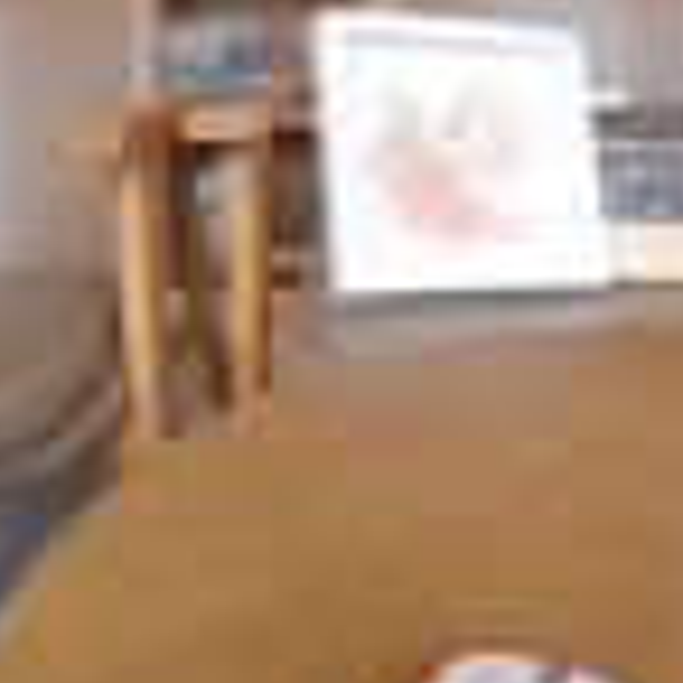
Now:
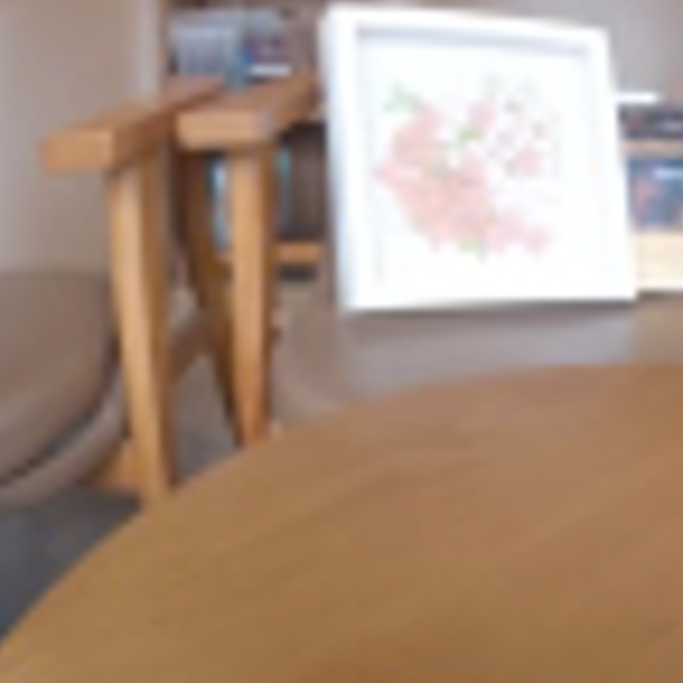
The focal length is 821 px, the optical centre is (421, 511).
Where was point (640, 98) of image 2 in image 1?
[612, 98]
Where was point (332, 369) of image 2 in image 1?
[324, 345]
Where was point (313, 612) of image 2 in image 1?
[323, 521]
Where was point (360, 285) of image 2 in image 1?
[350, 271]
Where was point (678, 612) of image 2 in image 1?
[645, 521]
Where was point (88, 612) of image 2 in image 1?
[120, 526]
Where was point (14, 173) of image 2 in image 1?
[15, 172]
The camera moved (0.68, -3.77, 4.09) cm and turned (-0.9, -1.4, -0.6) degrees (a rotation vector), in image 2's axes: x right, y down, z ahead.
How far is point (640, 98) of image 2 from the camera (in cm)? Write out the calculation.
Same point in image 1: (612, 98)
Lens distortion: too large to triangulate
Depth ≈ 78.9 cm
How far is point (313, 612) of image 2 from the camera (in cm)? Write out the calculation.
Same point in image 1: (323, 521)
Lens distortion: small
Without the rotation = (323, 521) rotated by (0.9, 1.4, 0.6) degrees = (343, 507)
Parallax in y = 507 - 612 = -105 px
Pixels from centre = 507 - 511 = -4 px
Depth = (focal length · move down - pixels from centre · move ahead) / parallax = (821 · (-3.77) - (-4) · 4.09) / (-105) = (-3095.17 - (-16.36)) / (-105) = -3078.81 / (-105) = 29.3 cm
